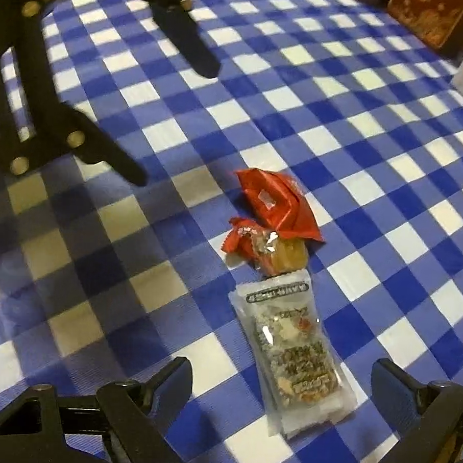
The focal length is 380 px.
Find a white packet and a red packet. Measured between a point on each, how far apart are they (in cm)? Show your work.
White packet: pixel (303, 384), depth ≈ 17.3 cm
Red packet: pixel (277, 201), depth ≈ 21.7 cm
Difference across the image ≈ 9.3 cm
Depth difference = 21.7 - 17.3 = 4.4 cm
Distance = √(difference across the image² + depth difference²) = √(9.3² + 4.4²) = 10.3 cm
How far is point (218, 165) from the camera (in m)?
0.246
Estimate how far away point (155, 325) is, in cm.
18.8
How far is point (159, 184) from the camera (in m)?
0.227
